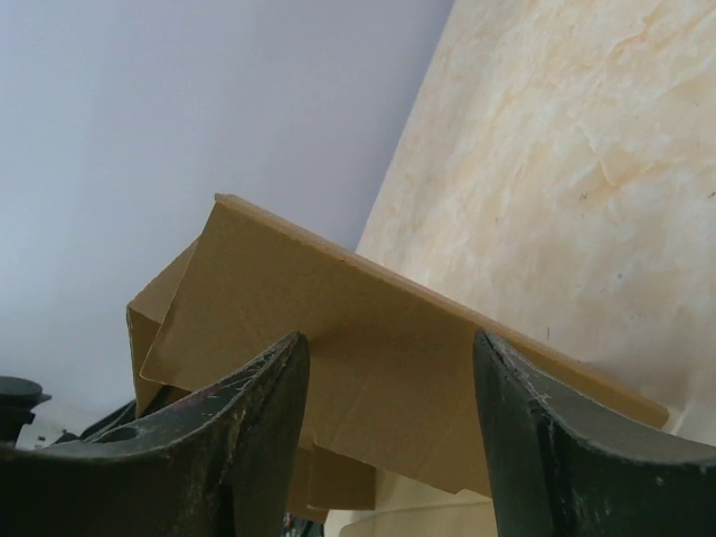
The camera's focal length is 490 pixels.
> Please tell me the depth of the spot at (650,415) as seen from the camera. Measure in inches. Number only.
6.6
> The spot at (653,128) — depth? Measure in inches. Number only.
9.2
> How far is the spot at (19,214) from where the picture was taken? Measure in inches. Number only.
32.2
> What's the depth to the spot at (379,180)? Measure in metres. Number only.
0.842
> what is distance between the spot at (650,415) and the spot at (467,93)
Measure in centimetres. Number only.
44.8
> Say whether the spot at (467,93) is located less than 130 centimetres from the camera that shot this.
Yep
